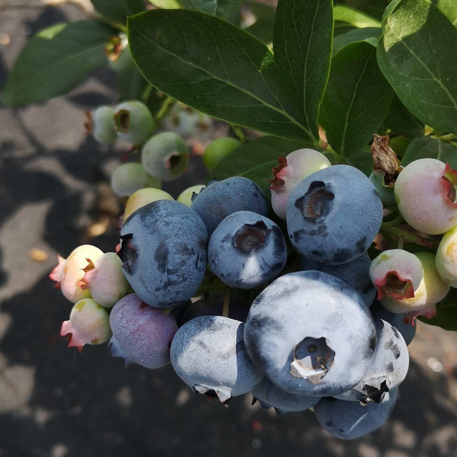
Next: the point at (x=272, y=79) or the blueberry cluster at (x=280, y=286), which is closer to the camera? The blueberry cluster at (x=280, y=286)
At what distance from the camera does the ripe blue blueberry at (x=311, y=333) appear? 11.7 cm
The point at (x=187, y=241) is how far from the camera? 12.8 cm
Camera-to-pink unripe blueberry at (x=431, y=195) range? 12.4 cm
How far away from the viewer does the point at (x=308, y=323) sit? 11.7 cm
distance from the ripe blue blueberry at (x=311, y=333) to the blueberry cluster at (x=280, y=286)? 0.9 cm
What is the depth value of the point at (x=249, y=242)? 12.5 cm
distance the point at (x=272, y=79) and the pink unripe blueberry at (x=431, y=195) 3.8 cm
